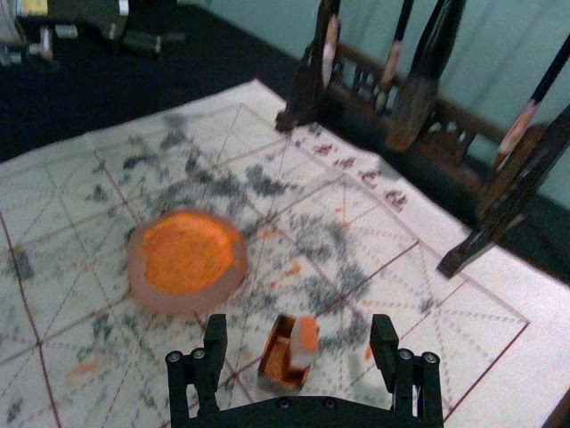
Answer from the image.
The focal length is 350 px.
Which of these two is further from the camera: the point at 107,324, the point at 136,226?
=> point at 136,226
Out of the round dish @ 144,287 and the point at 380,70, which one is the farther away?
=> point at 380,70
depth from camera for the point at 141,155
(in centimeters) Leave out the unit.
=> 38.9
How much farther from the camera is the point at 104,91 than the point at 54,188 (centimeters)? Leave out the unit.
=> 13.9
